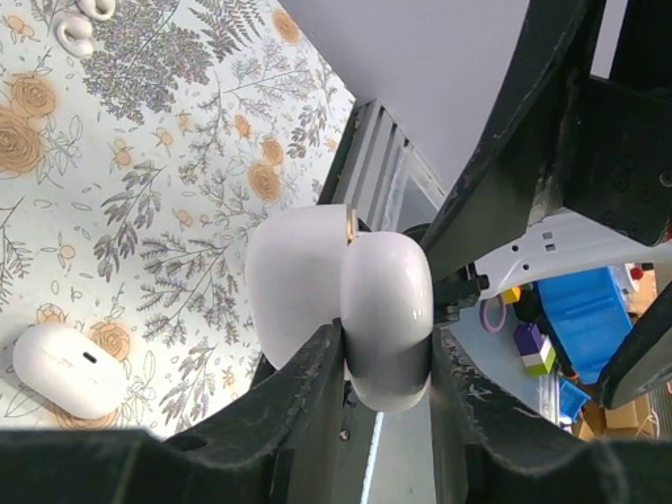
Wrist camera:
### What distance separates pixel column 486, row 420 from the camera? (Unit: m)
0.082

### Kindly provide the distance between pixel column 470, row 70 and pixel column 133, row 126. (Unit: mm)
434

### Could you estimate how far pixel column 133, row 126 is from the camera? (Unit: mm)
448

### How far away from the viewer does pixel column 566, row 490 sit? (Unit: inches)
1.6

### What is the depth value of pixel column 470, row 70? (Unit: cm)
70.4

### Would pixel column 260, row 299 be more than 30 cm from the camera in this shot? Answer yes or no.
No.

